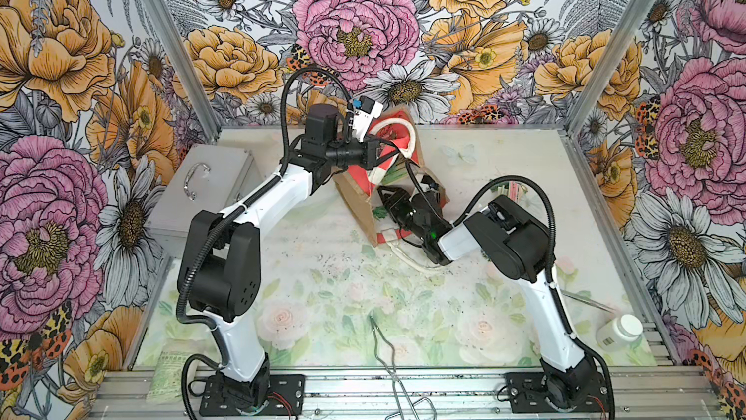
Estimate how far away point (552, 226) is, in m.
0.589
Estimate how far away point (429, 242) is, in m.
0.862
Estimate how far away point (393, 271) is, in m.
0.924
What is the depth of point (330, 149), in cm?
74.9
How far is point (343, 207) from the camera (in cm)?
103.3
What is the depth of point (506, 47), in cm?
105.3
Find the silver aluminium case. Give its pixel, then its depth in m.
(227, 174), 0.914 m
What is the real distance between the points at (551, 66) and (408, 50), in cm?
42.2
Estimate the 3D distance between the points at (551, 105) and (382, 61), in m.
0.571
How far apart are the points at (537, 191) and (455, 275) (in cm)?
38.3
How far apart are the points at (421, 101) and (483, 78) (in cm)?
19.9
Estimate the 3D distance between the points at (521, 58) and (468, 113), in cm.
23.6
